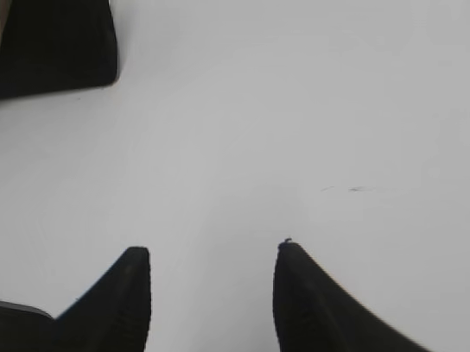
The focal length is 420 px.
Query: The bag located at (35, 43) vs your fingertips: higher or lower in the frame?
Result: Higher
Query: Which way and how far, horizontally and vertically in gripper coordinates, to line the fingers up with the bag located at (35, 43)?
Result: Left: 14.9 cm, then up: 3.7 cm
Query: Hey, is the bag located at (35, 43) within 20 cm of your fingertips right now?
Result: No
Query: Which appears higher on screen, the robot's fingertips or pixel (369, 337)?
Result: The robot's fingertips
